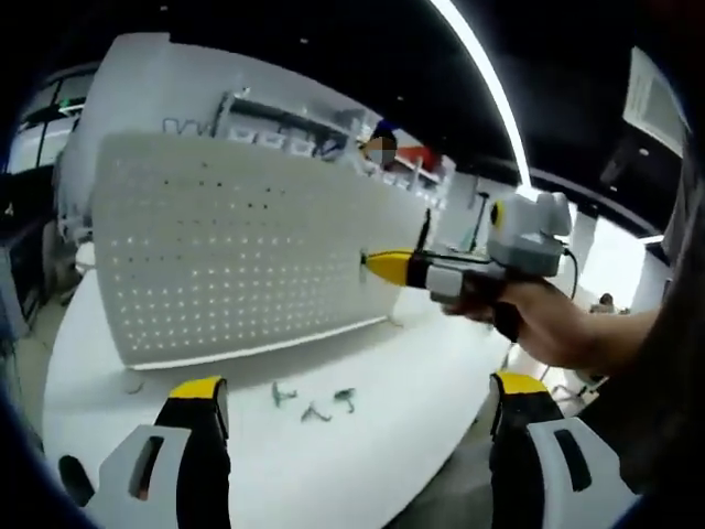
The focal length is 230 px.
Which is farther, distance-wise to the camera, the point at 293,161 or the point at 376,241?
the point at 376,241

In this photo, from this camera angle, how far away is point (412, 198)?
564 millimetres

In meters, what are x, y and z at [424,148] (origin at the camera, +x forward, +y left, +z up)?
(4.152, -1.392, 2.453)

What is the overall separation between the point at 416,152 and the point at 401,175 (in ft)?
2.90

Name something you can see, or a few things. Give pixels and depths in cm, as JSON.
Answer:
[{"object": "pegboard", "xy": [242, 254], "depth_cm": 33.4}]

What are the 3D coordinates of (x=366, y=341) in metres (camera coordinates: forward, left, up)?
(0.568, -0.026, -0.178)

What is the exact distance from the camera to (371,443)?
11.41 inches

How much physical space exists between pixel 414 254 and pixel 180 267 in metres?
0.31

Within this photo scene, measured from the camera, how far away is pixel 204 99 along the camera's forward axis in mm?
1616

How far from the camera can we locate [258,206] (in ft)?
1.05

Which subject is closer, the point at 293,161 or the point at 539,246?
the point at 539,246

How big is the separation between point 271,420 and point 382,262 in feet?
0.95

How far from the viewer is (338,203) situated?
0.42m

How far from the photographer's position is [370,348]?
54.0 centimetres

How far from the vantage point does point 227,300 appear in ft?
1.12

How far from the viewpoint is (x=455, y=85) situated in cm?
216.6

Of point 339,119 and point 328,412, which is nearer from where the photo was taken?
point 328,412

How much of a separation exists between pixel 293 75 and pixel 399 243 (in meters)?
2.98
